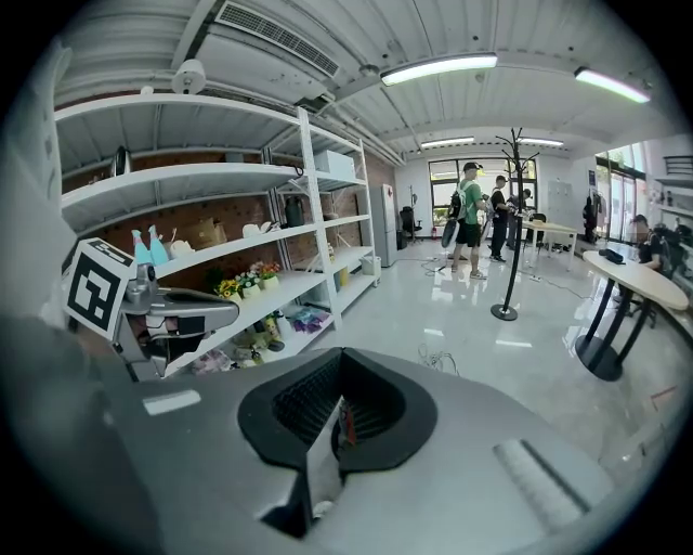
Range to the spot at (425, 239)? Roughly 514.7 centimetres.
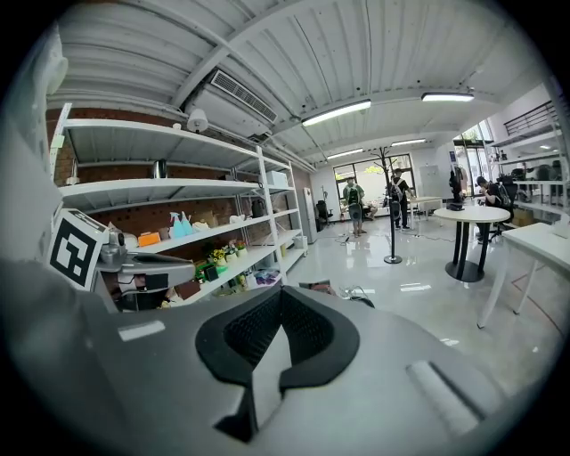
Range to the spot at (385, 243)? Roughly 245.2 centimetres.
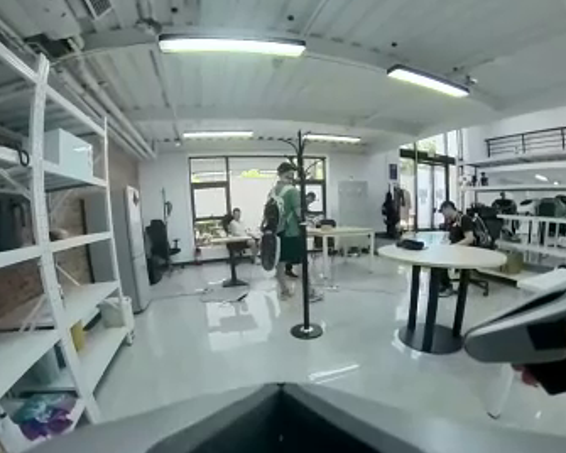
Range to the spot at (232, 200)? Roughly 567.6 centimetres.
